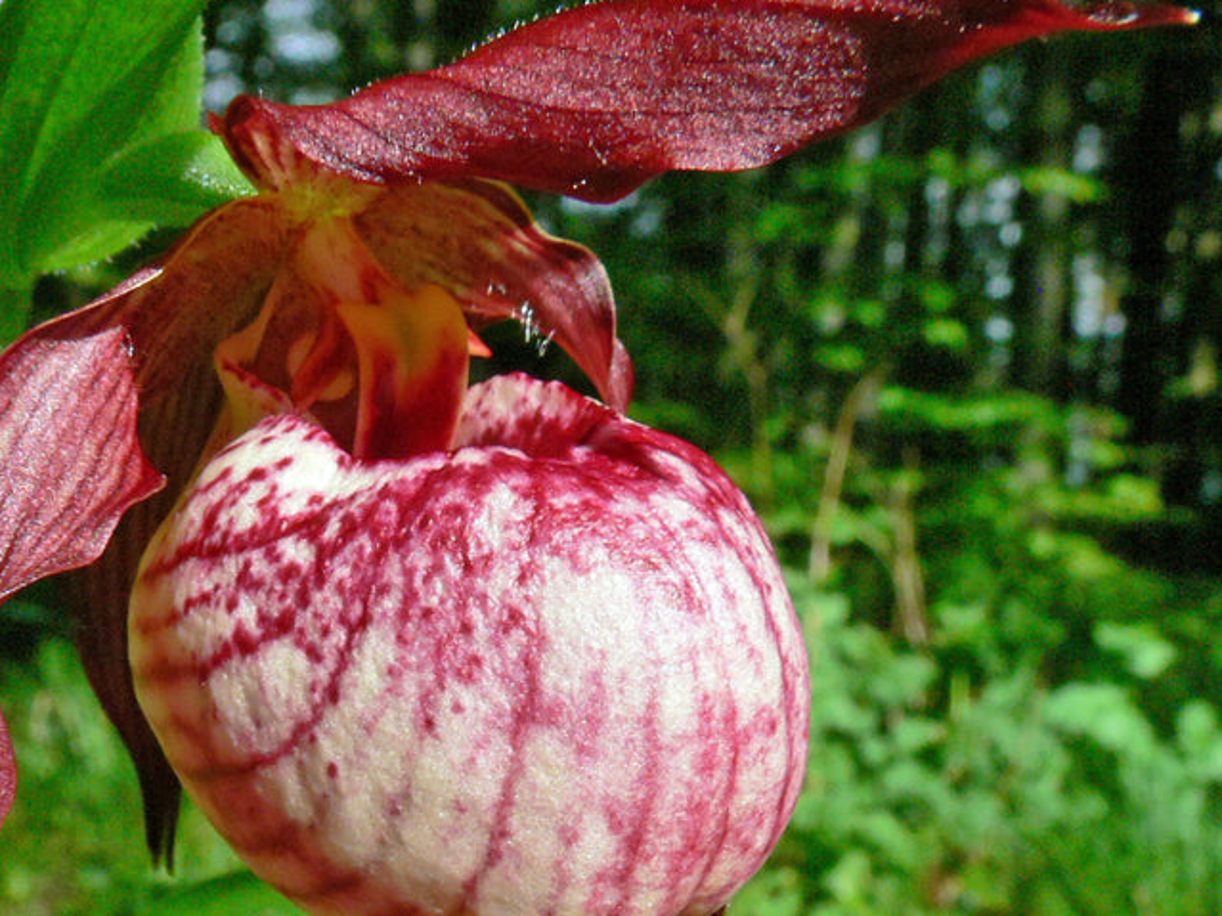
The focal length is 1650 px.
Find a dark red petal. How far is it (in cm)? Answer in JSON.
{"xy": [683, 69], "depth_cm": 11.2}
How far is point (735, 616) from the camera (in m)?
0.11
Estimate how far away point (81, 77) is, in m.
0.11
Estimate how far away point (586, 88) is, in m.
0.11
